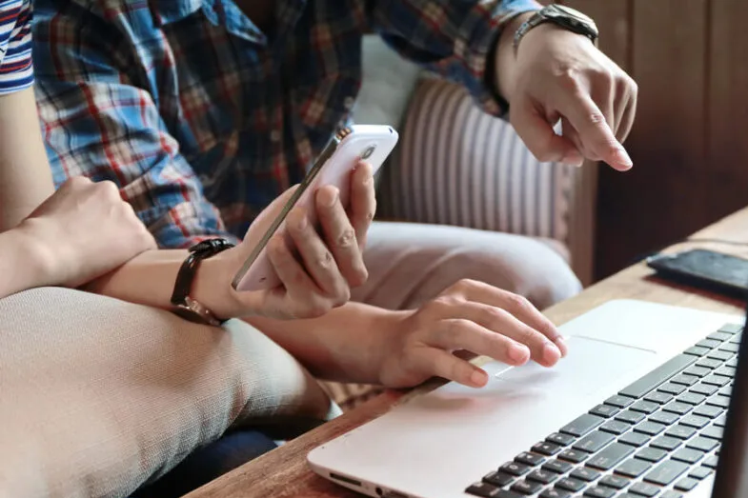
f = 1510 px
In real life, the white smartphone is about 6.3 in long.
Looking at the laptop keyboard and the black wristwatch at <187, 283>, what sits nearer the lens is the laptop keyboard.
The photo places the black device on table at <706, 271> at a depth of 57.3 in.
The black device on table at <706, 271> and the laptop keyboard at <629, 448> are 18.1 in apart.
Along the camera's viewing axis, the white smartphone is 43.7 in out.
